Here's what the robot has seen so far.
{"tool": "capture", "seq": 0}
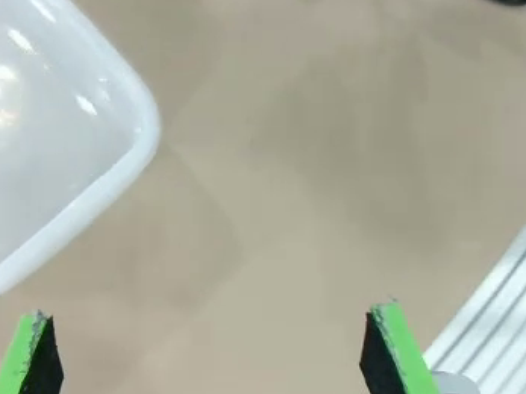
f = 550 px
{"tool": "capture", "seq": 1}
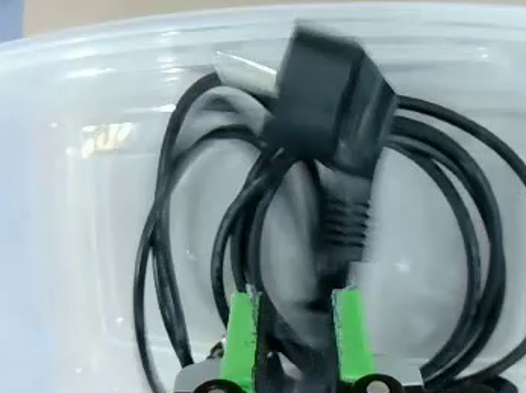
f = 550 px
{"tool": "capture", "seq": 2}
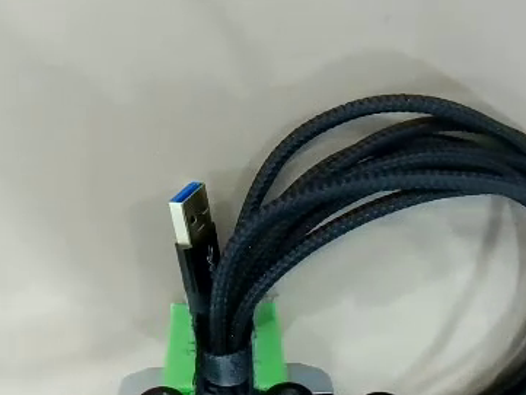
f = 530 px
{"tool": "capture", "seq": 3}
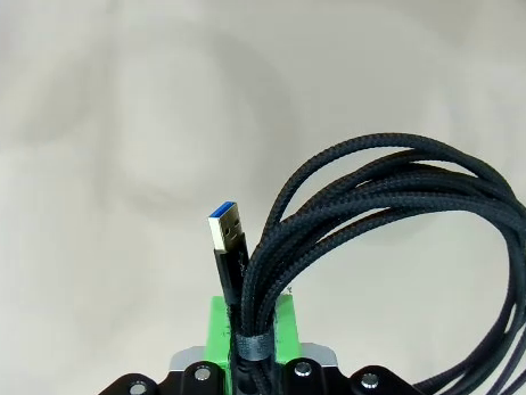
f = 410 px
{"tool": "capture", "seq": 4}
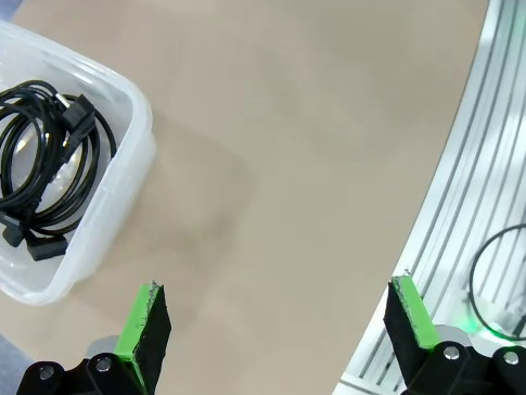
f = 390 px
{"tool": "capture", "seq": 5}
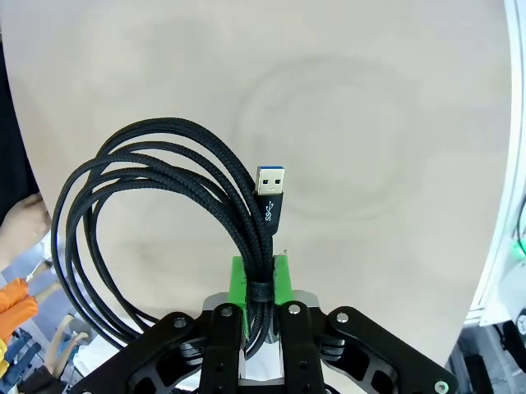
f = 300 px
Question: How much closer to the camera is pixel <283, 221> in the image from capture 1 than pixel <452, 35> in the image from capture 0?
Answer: 0.251 m

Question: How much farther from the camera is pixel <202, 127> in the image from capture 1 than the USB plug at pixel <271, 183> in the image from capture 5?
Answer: 0.150 m

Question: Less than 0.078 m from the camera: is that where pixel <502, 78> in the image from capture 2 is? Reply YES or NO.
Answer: NO

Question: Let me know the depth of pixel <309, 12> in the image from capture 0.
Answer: around 0.514 m

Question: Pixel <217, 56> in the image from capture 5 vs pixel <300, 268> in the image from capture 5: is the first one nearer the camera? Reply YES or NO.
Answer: YES

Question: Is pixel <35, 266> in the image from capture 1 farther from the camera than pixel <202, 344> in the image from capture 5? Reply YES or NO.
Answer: YES

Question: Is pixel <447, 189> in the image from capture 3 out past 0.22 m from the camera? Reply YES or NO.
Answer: NO

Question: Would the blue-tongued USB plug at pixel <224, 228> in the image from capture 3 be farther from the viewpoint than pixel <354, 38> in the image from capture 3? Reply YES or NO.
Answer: NO

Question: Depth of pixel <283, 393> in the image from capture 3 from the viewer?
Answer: around 0.096 m

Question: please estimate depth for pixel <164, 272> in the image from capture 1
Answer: around 0.288 m

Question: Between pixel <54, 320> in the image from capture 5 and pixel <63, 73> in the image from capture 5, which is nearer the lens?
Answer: pixel <63, 73> in the image from capture 5

